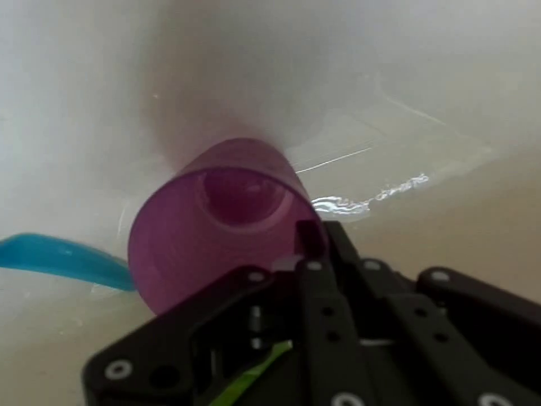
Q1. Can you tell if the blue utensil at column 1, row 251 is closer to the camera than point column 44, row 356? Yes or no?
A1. Yes

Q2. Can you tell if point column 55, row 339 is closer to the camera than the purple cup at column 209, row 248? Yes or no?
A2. No

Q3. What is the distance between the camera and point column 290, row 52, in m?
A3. Roughly 0.205 m

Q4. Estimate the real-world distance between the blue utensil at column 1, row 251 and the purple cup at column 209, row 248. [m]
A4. Roughly 0.123 m

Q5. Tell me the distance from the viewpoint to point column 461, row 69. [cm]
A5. Roughly 22.2 cm

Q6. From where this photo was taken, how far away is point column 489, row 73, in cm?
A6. Roughly 22.5 cm

